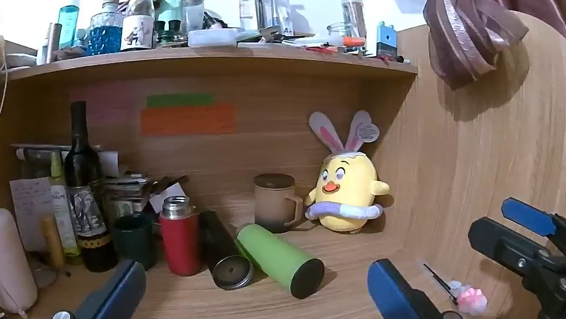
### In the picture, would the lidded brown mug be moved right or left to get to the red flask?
left

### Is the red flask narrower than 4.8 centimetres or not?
nope

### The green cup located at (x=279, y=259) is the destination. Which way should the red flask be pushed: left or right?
right

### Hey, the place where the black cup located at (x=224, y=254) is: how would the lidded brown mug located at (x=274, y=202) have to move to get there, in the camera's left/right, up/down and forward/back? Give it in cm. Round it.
9 centimetres left, 7 centimetres down, 17 centimetres back

